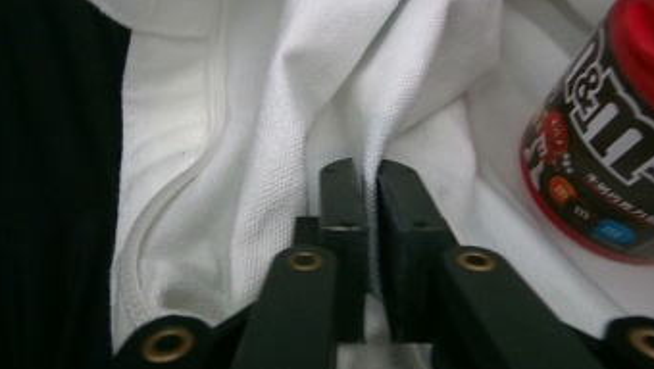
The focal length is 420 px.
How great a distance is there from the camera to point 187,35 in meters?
0.16

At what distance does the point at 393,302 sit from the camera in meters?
0.09

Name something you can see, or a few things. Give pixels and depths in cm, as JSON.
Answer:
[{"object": "white cloth", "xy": [374, 81], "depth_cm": 10.2}]

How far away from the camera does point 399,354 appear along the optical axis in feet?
0.30

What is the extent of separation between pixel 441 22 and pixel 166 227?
0.09m

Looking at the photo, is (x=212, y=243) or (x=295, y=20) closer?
(x=295, y=20)

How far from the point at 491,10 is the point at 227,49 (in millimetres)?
95

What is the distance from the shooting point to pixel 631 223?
0.11 meters

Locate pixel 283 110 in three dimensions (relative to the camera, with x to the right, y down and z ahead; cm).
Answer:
(-1.0, -1.7, 9.2)

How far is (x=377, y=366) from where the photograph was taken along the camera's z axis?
0.09 metres

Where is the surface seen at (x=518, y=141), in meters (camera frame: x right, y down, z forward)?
(0.068, -0.015, 0.146)

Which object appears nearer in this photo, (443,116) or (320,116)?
(320,116)

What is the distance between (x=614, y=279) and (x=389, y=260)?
67mm

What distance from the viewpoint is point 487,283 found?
0.211 feet

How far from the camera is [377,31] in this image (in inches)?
4.11

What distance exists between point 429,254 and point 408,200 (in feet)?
0.04

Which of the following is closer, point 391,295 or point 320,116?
point 391,295

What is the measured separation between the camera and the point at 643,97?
0.290 ft
